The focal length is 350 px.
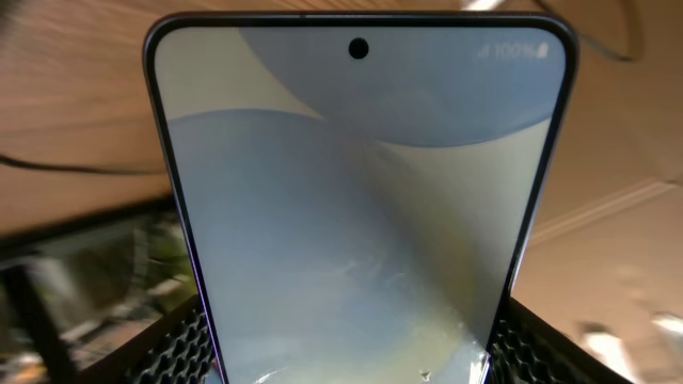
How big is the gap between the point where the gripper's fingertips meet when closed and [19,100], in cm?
23.4

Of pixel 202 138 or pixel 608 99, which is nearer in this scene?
pixel 202 138

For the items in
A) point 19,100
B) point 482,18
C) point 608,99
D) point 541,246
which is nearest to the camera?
point 482,18

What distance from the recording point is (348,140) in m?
0.064

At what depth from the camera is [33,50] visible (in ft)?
0.590

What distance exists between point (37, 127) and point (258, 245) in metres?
0.245

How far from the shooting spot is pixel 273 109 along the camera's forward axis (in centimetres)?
6.2

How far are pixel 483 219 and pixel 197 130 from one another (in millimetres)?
59

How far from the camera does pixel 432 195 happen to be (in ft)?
0.226

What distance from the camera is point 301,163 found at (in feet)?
0.221

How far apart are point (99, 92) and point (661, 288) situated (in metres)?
1.022

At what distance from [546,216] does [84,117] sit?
88.6 cm

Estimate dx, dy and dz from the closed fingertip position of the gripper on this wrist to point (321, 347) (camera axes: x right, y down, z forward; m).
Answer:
(-0.004, 0.006, -0.007)

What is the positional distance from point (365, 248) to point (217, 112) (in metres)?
0.040

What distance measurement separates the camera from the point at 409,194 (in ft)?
0.226

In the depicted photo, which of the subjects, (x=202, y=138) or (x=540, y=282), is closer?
(x=202, y=138)

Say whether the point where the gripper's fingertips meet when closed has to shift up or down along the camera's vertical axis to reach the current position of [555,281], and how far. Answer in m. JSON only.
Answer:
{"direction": "down", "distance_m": 0.180}

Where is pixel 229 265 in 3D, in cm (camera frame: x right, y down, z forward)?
(-2.5, 1.6, 7.8)

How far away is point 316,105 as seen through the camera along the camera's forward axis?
2.42 inches

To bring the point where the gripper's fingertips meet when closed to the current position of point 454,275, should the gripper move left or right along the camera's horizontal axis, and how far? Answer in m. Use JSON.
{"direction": "right", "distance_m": 0.026}

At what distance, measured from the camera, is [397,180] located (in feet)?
0.222

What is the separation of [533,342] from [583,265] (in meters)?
0.911

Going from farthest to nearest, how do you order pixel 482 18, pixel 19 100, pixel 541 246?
1. pixel 541 246
2. pixel 19 100
3. pixel 482 18

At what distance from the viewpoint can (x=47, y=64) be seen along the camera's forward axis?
19.1 cm

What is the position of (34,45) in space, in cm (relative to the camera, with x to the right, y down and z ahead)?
(-15.9, -7.6, 17.7)

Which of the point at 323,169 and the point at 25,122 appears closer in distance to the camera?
the point at 323,169

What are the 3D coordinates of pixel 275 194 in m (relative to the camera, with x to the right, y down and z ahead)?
(-0.014, 0.000, 0.070)
